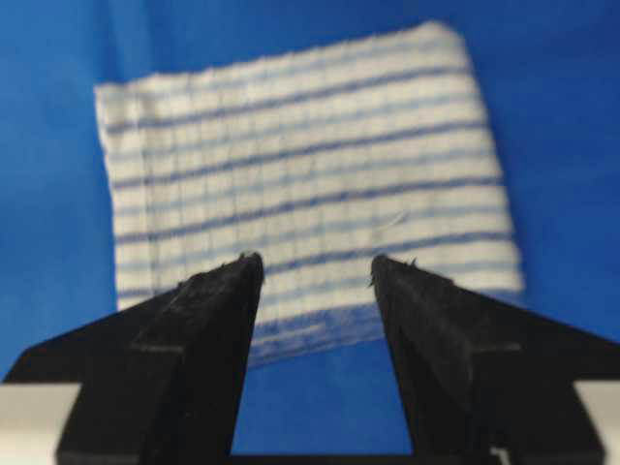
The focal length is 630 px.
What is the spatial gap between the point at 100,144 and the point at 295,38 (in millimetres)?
115

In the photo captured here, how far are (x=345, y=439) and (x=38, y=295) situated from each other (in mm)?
163

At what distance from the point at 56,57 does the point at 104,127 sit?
0.06 metres

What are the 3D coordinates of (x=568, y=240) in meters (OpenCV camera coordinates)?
(0.120, 0.000, 0.288)

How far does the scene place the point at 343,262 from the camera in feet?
0.95

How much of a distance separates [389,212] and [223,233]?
3.13 inches

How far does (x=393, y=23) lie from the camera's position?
32.2 cm

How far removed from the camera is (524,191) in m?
0.29

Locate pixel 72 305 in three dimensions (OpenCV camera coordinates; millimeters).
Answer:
(-113, 31, 303)

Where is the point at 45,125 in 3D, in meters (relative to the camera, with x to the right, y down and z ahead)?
(-0.137, -0.061, 0.331)

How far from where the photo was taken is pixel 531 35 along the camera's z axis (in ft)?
1.02

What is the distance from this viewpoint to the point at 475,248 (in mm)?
285

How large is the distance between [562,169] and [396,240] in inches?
3.37

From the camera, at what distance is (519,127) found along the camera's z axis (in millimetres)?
302

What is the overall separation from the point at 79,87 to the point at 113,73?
2.0 centimetres

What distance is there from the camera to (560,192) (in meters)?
0.29

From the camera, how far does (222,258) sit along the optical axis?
0.977 feet

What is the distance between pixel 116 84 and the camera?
1.082 ft
